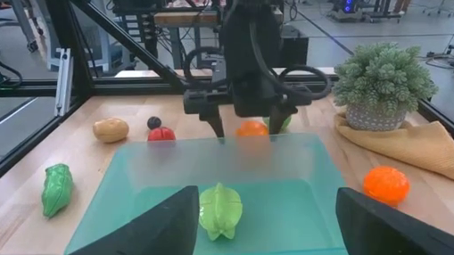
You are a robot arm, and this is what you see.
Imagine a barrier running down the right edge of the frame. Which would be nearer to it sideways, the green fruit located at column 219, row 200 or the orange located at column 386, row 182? The orange.
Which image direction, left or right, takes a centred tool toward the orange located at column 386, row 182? Right.
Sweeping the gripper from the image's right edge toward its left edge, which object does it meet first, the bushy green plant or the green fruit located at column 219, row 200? The bushy green plant.
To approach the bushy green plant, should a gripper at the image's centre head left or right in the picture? Right.
